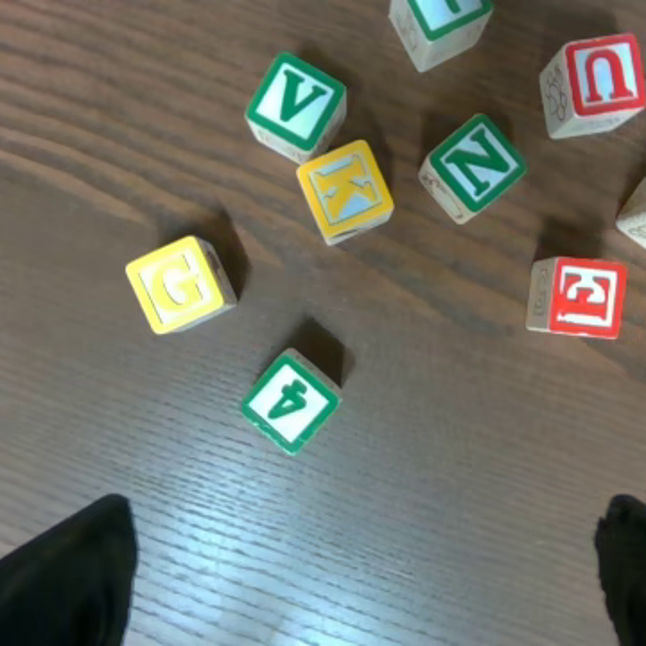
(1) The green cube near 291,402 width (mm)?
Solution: 29
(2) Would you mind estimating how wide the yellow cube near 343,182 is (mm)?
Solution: 30
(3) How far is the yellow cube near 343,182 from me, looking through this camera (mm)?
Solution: 226
